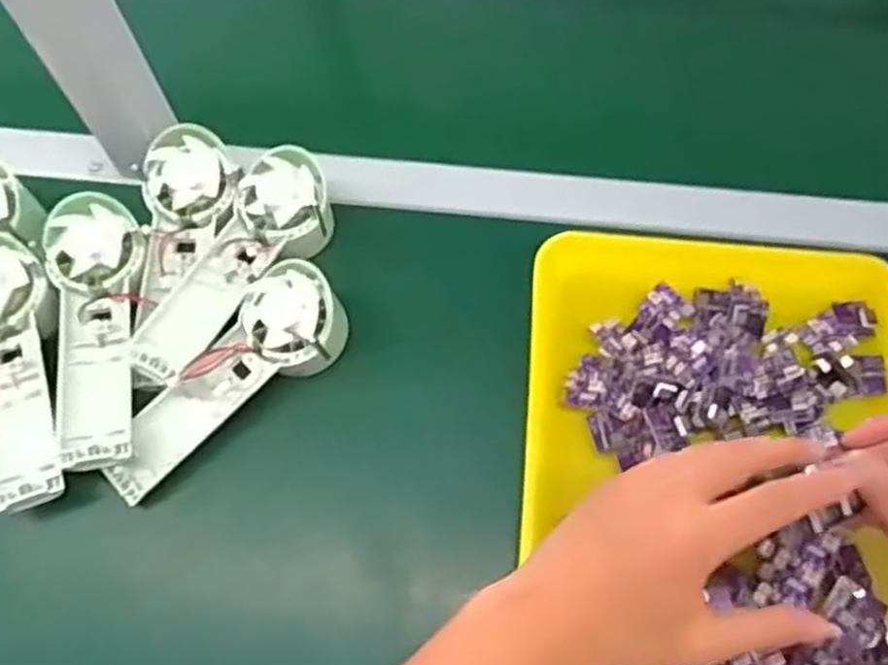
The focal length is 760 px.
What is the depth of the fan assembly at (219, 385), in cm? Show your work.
Endpoints: (111, 486), (333, 288)
Actual span ≈ 18.6 cm
Apparent span = √((333 - 111)² + (486 - 288)²) = 297 px
Distance from the camera = focal length × actual span / apparent span = 760 × 18.6 / 297 = 47.6 cm
